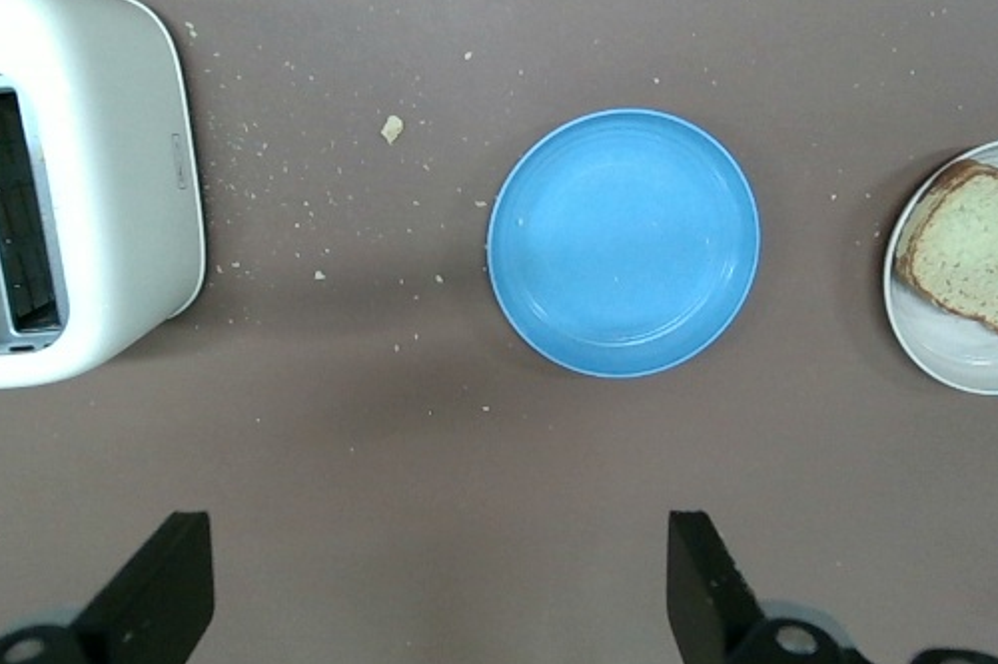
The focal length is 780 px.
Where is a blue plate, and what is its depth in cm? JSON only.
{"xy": [625, 226], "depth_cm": 57.9}
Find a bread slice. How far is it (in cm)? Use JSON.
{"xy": [989, 246], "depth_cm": 56.4}
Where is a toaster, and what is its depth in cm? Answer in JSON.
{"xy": [48, 78], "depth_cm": 39.3}
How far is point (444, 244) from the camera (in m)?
0.58
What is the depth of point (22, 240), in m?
0.44
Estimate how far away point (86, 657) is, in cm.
10.4
